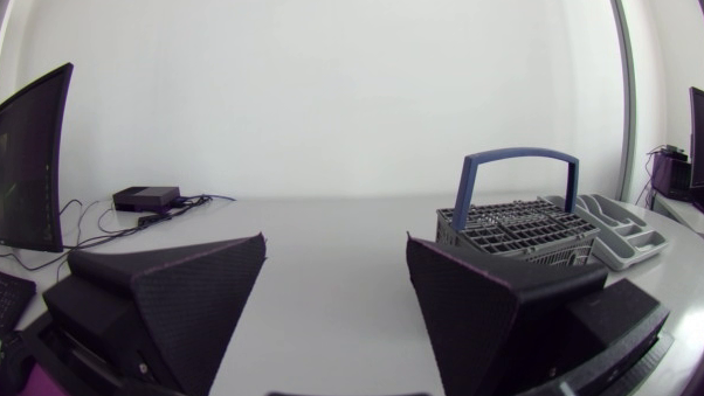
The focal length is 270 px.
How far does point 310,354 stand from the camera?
261mm

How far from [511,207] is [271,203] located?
0.637m

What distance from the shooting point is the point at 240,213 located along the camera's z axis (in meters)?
0.695

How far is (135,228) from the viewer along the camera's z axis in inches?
20.30

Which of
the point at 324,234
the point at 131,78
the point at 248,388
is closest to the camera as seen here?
the point at 248,388

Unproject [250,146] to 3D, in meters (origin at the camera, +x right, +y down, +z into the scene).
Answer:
(-0.311, -0.154, 0.762)

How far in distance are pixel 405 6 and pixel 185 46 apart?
0.731 m

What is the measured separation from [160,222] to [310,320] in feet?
1.789

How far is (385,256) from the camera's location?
1.585 ft

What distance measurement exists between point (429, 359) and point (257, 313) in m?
0.227

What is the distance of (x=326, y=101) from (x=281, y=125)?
155mm

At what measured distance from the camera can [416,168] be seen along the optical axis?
0.810 metres

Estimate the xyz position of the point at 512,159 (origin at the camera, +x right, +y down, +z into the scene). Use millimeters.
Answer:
(576, -126, 817)

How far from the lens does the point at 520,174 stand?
2.745 feet

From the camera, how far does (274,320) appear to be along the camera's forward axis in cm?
31.2

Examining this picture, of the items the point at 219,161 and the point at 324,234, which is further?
the point at 219,161

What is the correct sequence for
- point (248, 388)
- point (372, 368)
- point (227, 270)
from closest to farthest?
point (227, 270)
point (248, 388)
point (372, 368)

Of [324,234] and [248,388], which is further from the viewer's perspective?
[324,234]

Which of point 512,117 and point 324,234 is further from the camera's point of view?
point 512,117

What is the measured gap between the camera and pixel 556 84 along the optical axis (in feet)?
2.416

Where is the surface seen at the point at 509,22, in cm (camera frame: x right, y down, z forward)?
(56.9, -60.6, 66.5)

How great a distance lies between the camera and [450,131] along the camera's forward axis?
0.778 m

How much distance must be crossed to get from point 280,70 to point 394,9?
1.317 ft
